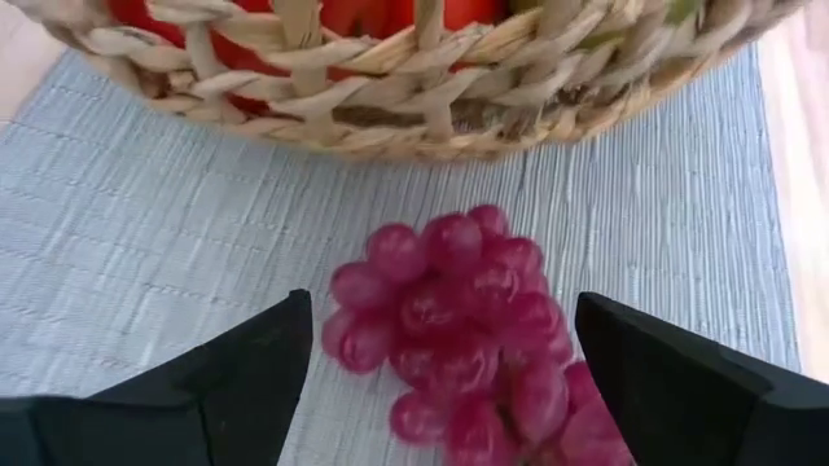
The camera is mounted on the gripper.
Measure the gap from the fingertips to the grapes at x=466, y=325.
1.6cm

